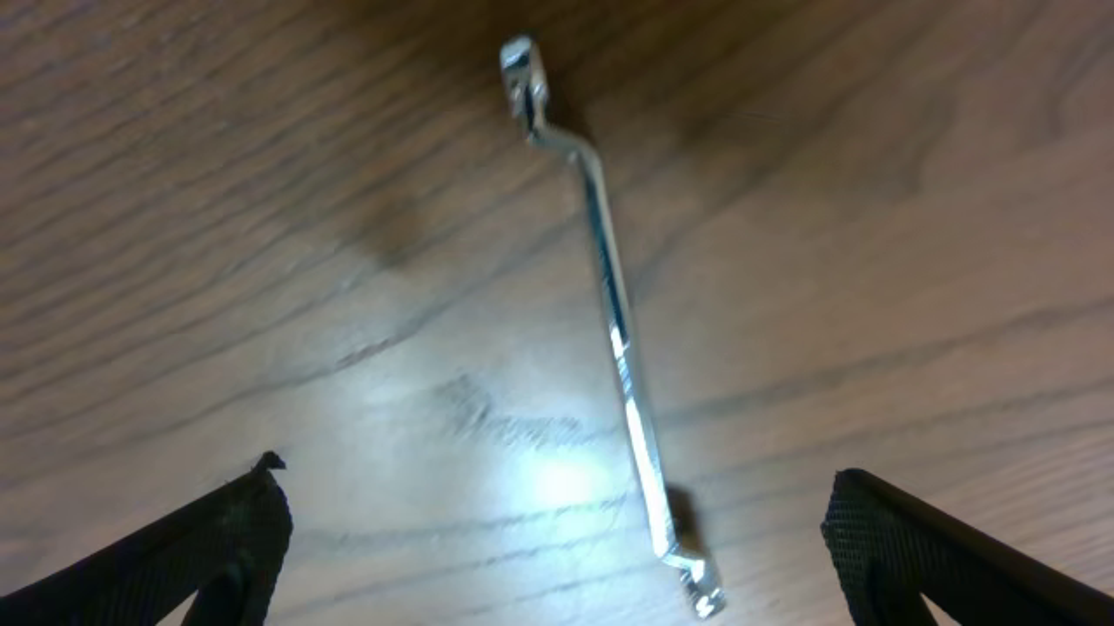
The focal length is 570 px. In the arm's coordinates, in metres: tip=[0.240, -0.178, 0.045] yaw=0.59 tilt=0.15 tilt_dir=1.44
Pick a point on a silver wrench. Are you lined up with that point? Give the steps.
Silver wrench: pixel (524, 72)
Spot straight below the gripper: (530, 373)
Gap right in the image ≈ -0.001 m
Gap up in the image ≈ 0.074 m
Image right, in the arm's axes = (cos(yaw), sin(yaw)) = (cos(0.59), sin(0.59)) = (0.831, 0.556)
Image up, in the arm's axes = (-sin(yaw), cos(yaw)) = (-0.556, 0.831)
Move = gap right × image right + gap up × image up = -0.001 × (0.831, 0.556) + 0.074 × (-0.556, 0.831) = (-0.042, 0.061) m
New position = tip + move = (0.240, -0.178) + (-0.042, 0.061) = (0.198, -0.117) m
Length of the move = √((-0.042)² + 0.061²) = 0.074 m
Lined up (within 0.02 m)? 0.074 ≥ 0.02, so no
